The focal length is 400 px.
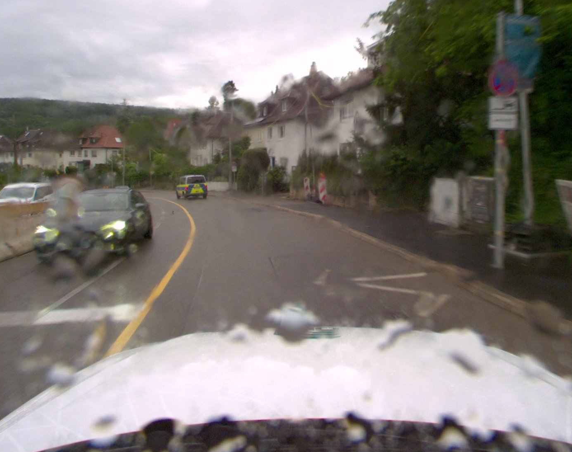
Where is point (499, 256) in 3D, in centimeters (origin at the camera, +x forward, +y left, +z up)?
(702, -378, -51)

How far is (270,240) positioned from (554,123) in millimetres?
7219

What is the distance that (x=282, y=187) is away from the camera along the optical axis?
31893 millimetres

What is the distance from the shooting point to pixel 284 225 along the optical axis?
559 inches

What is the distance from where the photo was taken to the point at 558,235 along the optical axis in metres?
6.39

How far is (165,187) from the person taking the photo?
5882 centimetres

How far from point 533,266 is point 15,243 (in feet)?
34.8

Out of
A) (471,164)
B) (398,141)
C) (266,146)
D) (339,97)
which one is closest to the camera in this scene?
(471,164)

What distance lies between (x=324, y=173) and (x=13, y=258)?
1452 centimetres

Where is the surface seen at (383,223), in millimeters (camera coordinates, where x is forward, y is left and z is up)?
(12353, -3042, 95)

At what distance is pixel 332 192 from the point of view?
62.8ft

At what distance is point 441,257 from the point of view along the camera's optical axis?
23.4 ft

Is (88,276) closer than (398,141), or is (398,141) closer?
(88,276)

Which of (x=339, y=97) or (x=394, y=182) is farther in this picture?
(x=339, y=97)

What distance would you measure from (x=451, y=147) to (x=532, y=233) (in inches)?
349

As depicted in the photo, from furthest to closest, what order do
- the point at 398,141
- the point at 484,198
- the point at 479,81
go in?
1. the point at 398,141
2. the point at 484,198
3. the point at 479,81

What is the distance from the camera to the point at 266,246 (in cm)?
1005

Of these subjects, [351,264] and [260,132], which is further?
[260,132]

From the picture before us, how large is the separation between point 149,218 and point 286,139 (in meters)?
24.6

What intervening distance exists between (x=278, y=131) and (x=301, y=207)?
647 inches

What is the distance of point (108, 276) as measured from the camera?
7897mm

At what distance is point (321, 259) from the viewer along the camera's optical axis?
8.26 m

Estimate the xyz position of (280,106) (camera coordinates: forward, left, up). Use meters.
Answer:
(39.81, 0.49, 12.10)
